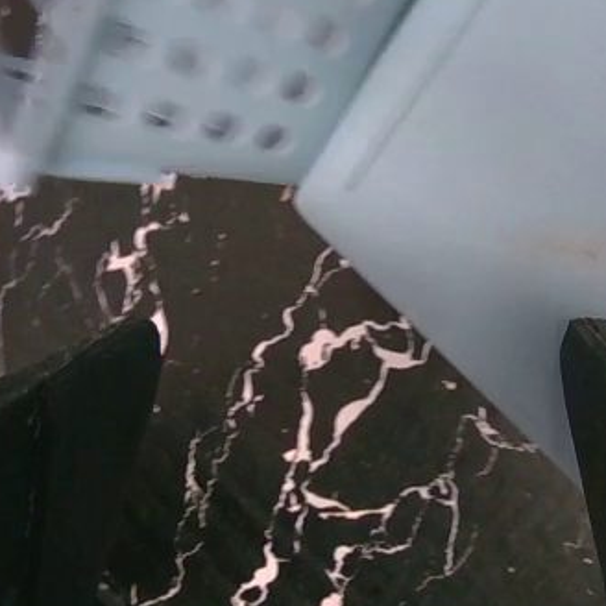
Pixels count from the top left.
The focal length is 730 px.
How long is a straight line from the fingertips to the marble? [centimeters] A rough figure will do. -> around 17 cm
